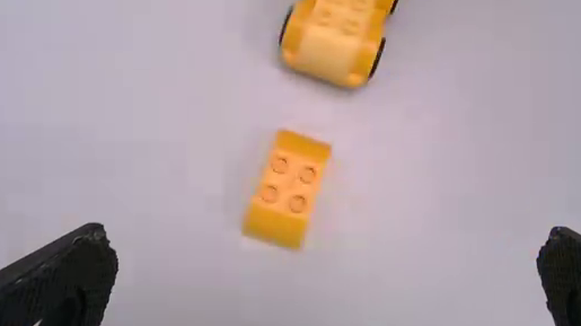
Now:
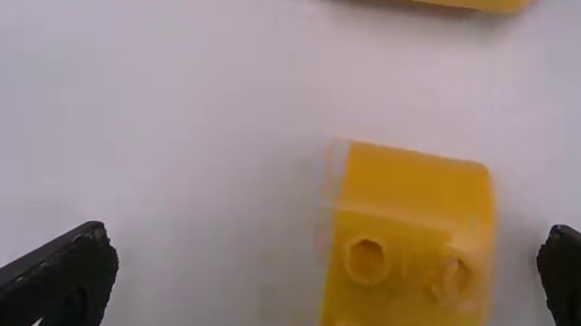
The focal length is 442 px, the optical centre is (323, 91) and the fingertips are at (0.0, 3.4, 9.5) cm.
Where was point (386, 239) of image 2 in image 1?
[288, 158]
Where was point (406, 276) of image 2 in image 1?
[293, 171]
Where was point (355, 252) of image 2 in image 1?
[277, 161]
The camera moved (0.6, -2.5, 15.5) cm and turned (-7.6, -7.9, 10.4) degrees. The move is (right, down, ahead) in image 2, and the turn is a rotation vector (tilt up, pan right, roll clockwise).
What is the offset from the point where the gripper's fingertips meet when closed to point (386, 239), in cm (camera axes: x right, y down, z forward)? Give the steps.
In image 1: (288, 158)
Lens distortion: small
Without the rotation = (288, 158) rotated by (7.6, 7.9, -10.4) degrees = (356, 99)
Parallax in y = 99 - 239 = -140 px
Pixels from centre = 99 - 91 = 8 px
Depth = (focal length × move down - pixels from centre × move ahead) / parallax = (442 × (-2.5) - 8 × 15.5) / (-140) = (-1105 - 124) / (-140) = -1229 / (-140) = 8.8 cm
Right of the camera = (x - centre x) × depth / focal length = (386 - 323) × 8.8 / 442 = 1.3 cm
Down from the camera = (y - centre y) × depth / focal length = (239 - 91) × 8.8 / 442 = 2.9 cm
From the fingertips = (right, down, depth) - fingertips = (1.3, 2.9, 8.8) - (0.0, 3.4, 9.5) = (1.3, -0.5, -0.7) cm
Between the fingers? yes
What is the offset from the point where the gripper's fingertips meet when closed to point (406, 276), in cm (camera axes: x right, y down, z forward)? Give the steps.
In image 1: (293, 171)
Lens distortion: small
Without the rotation = (293, 171) rotated by (7.6, 7.9, -10.4) degrees = (363, 110)
Parallax in y = 110 - 276 = -166 px
Pixels from centre = 110 - 91 = 19 px
Depth = (focal length × move down - pixels from centre × move ahead) / parallax = (442 × (-2.5) - 19 × 15.5) / (-166) = (-1105 - 294.5) / (-166) = -1399.5 / (-166) = 8.4 cm
Right of the camera = (x - centre x) × depth / focal length = (406 - 323) × 8.4 / 442 = 1.6 cm
Down from the camera = (y - centre y) × depth / focal length = (276 - 91) × 8.4 / 442 = 3.5 cm
From the fingertips = (right, down, depth) - fingertips = (1.6, 3.5, 8.4) - (0.0, 3.4, 9.5) = (1.6, 0.1, -1.1) cm
Between the fingers? yes
